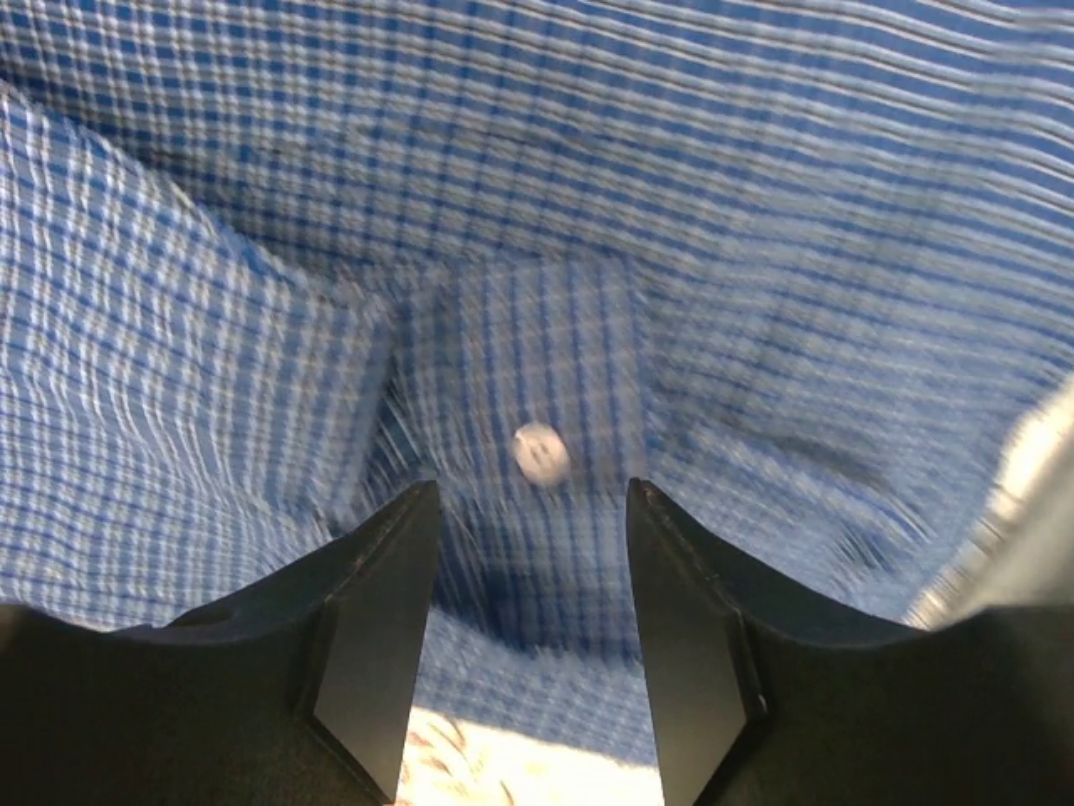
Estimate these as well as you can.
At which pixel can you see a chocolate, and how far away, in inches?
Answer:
not found
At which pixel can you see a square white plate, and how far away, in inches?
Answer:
not in this picture
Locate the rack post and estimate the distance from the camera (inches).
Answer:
not in the image
